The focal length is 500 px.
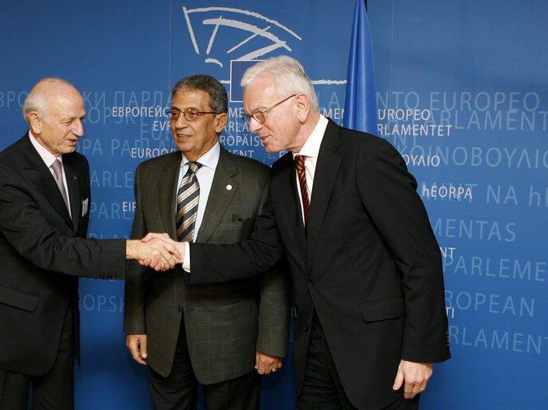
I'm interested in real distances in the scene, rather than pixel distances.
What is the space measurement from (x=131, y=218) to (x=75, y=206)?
3.10 feet

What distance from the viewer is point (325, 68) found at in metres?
2.79

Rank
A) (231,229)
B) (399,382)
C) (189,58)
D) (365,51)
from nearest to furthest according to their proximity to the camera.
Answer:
(399,382)
(231,229)
(365,51)
(189,58)

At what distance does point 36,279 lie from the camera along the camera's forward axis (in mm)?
2103

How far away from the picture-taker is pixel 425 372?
1.65m

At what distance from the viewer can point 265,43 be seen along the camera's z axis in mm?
2874

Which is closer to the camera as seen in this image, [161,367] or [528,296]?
[161,367]

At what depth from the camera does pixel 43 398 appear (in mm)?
2267

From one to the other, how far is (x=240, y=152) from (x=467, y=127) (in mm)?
1271

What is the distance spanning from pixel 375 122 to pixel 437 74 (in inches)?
18.0

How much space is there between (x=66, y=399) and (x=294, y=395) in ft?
4.21

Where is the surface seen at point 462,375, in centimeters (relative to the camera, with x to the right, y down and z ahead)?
(103, 93, 272)

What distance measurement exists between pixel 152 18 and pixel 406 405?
2573 mm

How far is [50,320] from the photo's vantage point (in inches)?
84.3

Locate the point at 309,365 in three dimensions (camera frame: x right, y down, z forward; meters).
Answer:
(0.13, 0.60, 1.85)

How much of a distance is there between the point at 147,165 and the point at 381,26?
147 centimetres

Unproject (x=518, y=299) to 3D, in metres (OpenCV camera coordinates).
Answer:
(1.29, 0.50, 2.61)

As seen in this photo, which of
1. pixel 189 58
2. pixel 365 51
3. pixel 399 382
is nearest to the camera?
pixel 399 382

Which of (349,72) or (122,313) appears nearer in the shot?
(349,72)

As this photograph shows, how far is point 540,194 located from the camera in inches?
99.5

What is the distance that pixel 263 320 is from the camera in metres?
2.12

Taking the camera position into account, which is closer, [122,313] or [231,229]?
[231,229]

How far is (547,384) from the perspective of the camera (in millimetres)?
2599
